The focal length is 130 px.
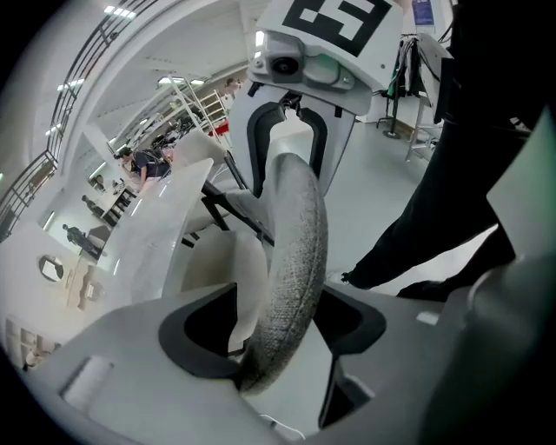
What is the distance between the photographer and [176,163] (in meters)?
0.76

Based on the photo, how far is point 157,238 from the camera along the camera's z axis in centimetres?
22.6

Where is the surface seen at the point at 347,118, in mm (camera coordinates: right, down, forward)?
(62, -86, 87)

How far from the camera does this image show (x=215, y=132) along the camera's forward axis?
240.6 cm

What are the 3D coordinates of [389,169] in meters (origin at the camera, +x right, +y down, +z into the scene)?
(1.265, -0.549, 1.116)

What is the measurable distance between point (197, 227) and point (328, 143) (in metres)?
0.79

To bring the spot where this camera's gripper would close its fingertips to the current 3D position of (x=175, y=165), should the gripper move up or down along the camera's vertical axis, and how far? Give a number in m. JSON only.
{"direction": "up", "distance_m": 0.441}

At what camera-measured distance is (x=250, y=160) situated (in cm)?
10.7

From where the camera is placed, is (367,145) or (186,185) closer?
(186,185)

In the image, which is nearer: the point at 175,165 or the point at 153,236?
the point at 153,236

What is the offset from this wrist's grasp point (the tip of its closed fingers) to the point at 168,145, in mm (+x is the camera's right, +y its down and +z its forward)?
(-1978, -1441, 1743)

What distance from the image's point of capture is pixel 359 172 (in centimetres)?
122.9

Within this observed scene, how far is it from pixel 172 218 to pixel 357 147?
2.10m

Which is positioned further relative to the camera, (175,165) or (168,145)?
(168,145)

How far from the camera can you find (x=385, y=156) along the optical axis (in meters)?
1.25

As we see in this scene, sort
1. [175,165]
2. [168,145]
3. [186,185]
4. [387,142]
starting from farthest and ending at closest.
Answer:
[168,145] > [387,142] > [175,165] > [186,185]

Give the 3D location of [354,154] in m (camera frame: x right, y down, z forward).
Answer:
(1.026, -0.839, 1.419)

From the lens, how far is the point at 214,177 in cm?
203.7

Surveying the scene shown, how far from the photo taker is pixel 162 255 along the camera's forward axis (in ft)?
0.64

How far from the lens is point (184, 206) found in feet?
0.87

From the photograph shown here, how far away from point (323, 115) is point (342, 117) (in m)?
0.02

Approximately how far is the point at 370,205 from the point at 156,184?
4.789 ft

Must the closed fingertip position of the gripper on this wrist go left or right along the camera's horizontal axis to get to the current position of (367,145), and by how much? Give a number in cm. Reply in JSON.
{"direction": "right", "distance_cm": 127.9}

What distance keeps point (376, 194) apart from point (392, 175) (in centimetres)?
38.4

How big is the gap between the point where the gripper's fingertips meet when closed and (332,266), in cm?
87.5

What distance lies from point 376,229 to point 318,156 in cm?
107.3

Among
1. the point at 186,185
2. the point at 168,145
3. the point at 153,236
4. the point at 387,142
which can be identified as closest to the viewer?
the point at 153,236
